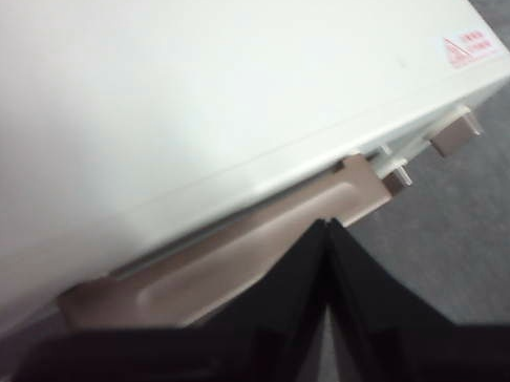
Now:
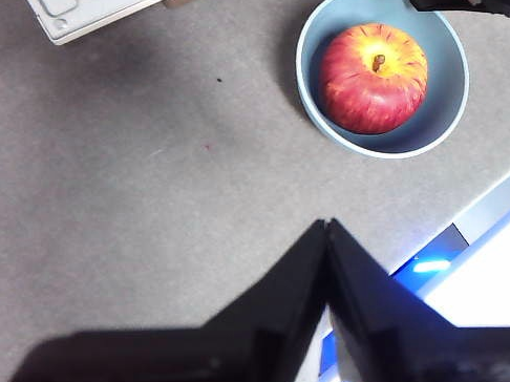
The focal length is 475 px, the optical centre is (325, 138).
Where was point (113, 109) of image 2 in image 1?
out of view
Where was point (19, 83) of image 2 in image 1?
out of view
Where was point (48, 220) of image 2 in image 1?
out of view
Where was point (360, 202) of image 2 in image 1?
out of view
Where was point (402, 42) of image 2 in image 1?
out of view
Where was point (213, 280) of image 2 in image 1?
out of view
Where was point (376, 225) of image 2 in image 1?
out of view
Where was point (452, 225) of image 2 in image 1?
out of view
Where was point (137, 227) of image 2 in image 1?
out of view
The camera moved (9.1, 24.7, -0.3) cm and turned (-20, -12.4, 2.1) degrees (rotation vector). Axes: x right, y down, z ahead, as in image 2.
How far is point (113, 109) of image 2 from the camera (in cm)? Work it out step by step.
In image 1: out of view, so can't triangulate
Depth ≈ 32.0 cm
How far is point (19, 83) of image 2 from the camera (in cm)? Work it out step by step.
In image 1: out of view, so can't triangulate
Depth ≈ 31.0 cm
